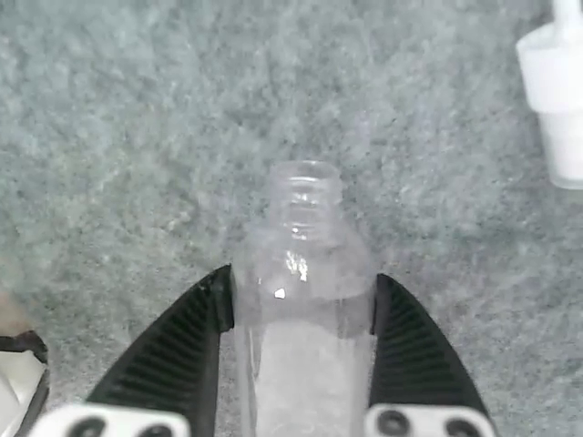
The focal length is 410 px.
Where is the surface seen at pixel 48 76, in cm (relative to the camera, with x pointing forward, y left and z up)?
(12.0, 7.4, 4.2)

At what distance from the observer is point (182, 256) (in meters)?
0.144

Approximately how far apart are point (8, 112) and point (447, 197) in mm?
140

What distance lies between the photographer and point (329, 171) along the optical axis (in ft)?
0.428

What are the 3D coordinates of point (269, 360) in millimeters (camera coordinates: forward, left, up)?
(137, 10, -47)

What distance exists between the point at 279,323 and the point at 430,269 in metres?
0.057

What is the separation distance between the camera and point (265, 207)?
132 millimetres

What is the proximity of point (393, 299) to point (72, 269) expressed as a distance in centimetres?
11.2

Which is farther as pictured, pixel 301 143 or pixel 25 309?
pixel 25 309

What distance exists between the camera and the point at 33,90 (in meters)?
0.122

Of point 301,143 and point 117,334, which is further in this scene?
point 117,334

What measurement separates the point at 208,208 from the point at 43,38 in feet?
0.219

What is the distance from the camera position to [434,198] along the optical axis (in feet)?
0.442

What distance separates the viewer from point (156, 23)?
11.4 centimetres

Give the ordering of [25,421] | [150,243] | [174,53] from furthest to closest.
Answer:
[25,421]
[150,243]
[174,53]

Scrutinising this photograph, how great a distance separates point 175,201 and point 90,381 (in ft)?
0.300

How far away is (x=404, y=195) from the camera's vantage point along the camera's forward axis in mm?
134

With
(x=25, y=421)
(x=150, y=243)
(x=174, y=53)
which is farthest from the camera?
(x=25, y=421)

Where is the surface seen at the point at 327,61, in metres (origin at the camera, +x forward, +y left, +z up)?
(0.118, -0.008, 0.045)

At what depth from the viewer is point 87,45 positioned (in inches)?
4.59

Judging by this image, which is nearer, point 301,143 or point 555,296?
point 301,143

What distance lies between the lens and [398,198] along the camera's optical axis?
135mm

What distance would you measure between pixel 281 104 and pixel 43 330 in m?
0.126
